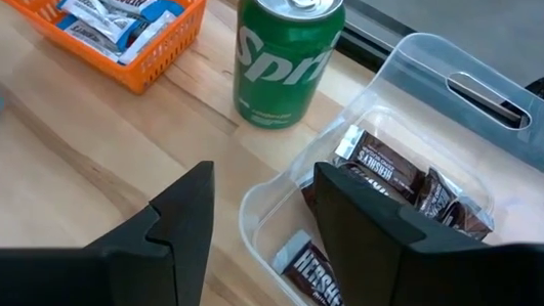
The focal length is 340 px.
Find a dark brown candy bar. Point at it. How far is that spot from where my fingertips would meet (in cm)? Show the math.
Where the fingertips would meet: at (273, 181), depth ~ 10.9 cm
Dark brown candy bar: at (361, 149), depth ~ 25.7 cm
Ahead = object depth - fingertip depth = 25.7 - 10.9 = 14.8 cm
Right of the fingertips ~ 8.2 cm
Down from the fingertips ~ 0.1 cm
Distance = sqrt(ahead**2 + right**2 + down**2) = sqrt(14.8**2 + 8.2**2 + 0.1**2) = 16.9 cm
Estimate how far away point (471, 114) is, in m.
0.258
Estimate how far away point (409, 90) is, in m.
0.303
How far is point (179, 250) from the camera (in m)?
0.064
